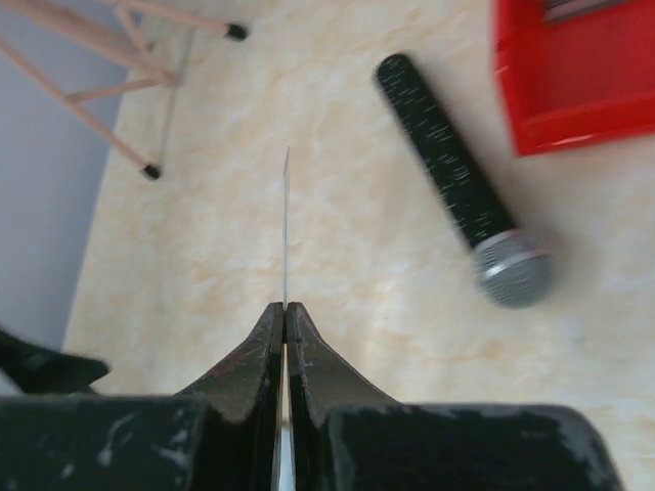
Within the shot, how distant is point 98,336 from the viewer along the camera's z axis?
67.4 centimetres

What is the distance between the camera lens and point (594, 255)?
30.9 cm

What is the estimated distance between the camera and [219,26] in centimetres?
53.8

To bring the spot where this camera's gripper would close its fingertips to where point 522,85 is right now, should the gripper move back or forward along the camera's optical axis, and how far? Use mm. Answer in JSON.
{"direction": "forward", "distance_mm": 150}

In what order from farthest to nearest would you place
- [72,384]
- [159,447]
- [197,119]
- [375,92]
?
[197,119]
[375,92]
[72,384]
[159,447]

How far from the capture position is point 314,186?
459mm

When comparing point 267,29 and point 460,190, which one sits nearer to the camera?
point 460,190

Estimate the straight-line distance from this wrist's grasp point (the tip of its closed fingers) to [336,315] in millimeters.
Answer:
278

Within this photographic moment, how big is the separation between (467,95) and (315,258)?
20.0 centimetres

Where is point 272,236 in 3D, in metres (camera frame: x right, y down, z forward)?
(-0.061, -0.009, 0.484)

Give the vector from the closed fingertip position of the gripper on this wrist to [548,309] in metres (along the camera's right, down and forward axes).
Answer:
(0.169, 0.024, 0.172)

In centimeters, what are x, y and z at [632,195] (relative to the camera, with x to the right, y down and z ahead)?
(19.9, -3.2, 30.1)

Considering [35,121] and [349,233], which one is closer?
[349,233]

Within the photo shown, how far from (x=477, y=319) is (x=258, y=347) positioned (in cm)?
28.1

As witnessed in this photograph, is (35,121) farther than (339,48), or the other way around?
(35,121)

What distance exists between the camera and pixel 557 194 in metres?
0.33

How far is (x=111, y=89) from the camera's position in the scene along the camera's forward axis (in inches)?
22.25

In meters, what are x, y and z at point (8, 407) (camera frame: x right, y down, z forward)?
(-0.024, 0.012, 0.031)

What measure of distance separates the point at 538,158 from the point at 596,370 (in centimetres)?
15.3

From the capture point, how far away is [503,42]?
0.28 meters

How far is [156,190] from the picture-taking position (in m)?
0.63

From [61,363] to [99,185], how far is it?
52.3 cm

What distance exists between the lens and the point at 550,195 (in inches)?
12.98

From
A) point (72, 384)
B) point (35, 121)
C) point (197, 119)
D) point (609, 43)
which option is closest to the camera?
point (609, 43)

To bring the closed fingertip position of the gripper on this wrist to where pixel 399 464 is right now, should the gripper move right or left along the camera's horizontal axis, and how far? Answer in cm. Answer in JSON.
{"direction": "right", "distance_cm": 1.9}

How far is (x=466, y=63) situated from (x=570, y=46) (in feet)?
0.26

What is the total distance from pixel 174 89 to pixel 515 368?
574 millimetres
